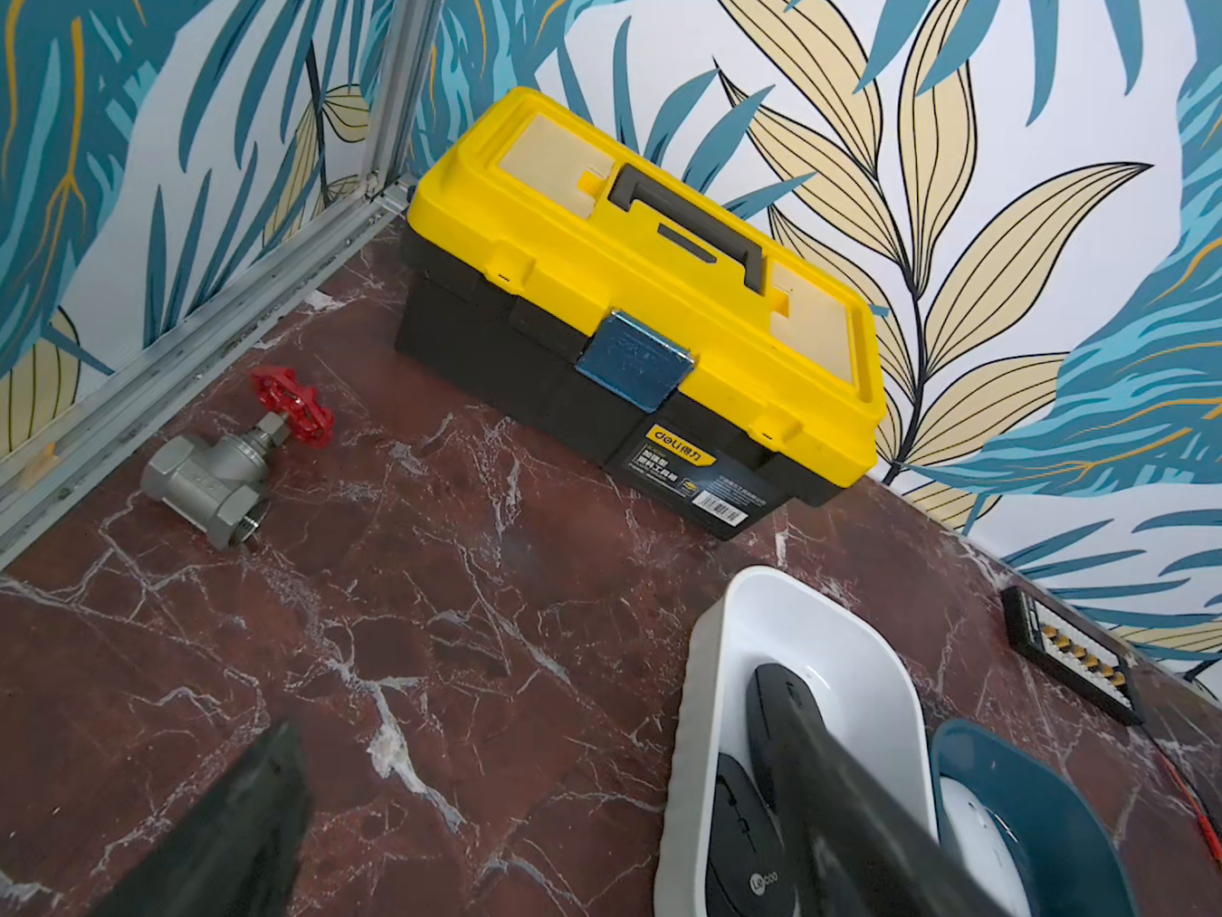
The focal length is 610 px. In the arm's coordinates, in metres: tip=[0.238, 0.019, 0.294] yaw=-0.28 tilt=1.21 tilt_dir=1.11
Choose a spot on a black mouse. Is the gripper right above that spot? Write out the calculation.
Black mouse: pixel (749, 885)
Where the gripper would land: (280, 877)
Offset right in the image ≈ 0.255 m
Offset up in the image ≈ 0.000 m
Image right, in the arm's axes = (cos(yaw), sin(yaw)) = (cos(-0.28), sin(-0.28)) = (0.961, -0.276)
Image up, in the arm's axes = (-sin(yaw), cos(yaw)) = (0.276, 0.961)
Move = offset right × image right + offset up × image up = 0.255 × (0.961, -0.276) + 0.000 × (0.276, 0.961) = (0.245, -0.070) m
New position = tip + move = (0.238, 0.019) + (0.245, -0.070) = (0.483, -0.051) m
Length of the move = √(0.245² + (-0.070)²) = 0.255 m
Lined up (within 0.02 m)? 0.255 ≥ 0.02, so no
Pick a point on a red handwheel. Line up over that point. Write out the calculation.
Red handwheel: pixel (291, 399)
Where the gripper would land: (280, 877)
Offset right in the image ≈ -0.059 m
Offset up in the image ≈ 0.231 m
Image right, in the arm's axes = (cos(yaw), sin(yaw)) = (cos(-0.28), sin(-0.28)) = (0.961, -0.276)
Image up, in the arm's axes = (-sin(yaw), cos(yaw)) = (0.276, 0.961)
Move = offset right × image right + offset up × image up = -0.059 × (0.961, -0.276) + 0.231 × (0.276, 0.961) = (0.007, 0.238) m
New position = tip + move = (0.238, 0.019) + (0.007, 0.238) = (0.245, 0.257) m
Length of the move = √(0.007² + 0.238²) = 0.238 m
Already lined up (within 0.02 m)? 0.238 ≥ 0.02, so no
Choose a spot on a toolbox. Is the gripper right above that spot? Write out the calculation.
Toolbox: pixel (605, 304)
Where the gripper would land: (280, 877)
Offset right in the image ≈ 0.109 m
Offset up in the image ≈ 0.274 m
Image right, in the arm's axes = (cos(yaw), sin(yaw)) = (cos(-0.28), sin(-0.28)) = (0.961, -0.276)
Image up, in the arm's axes = (-sin(yaw), cos(yaw)) = (0.276, 0.961)
Move = offset right × image right + offset up × image up = 0.109 × (0.961, -0.276) + 0.274 × (0.276, 0.961) = (0.180, 0.233) m
New position = tip + move = (0.238, 0.019) + (0.180, 0.233) = (0.418, 0.252) m
Length of the move = √(0.180² + 0.233²) = 0.294 m
Lined up (within 0.02 m)? 0.294 ≥ 0.02, so no
